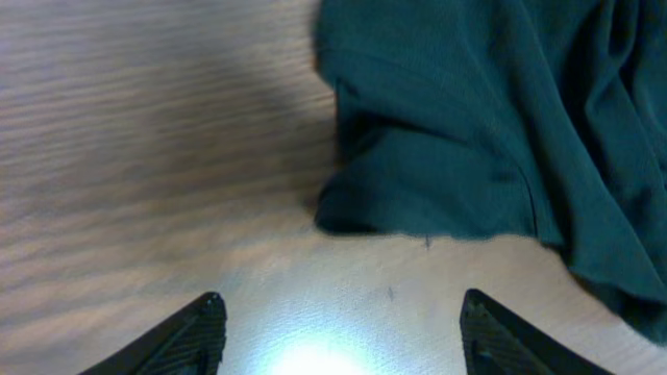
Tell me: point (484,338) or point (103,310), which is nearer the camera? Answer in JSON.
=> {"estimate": "point (484,338)"}
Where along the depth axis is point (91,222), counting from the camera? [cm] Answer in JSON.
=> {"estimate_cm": 17.3}
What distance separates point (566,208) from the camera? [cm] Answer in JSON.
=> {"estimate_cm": 19.9}
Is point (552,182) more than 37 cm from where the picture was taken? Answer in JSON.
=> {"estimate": false}
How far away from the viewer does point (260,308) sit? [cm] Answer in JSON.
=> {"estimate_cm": 18.4}
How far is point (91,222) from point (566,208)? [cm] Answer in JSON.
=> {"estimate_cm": 26.4}
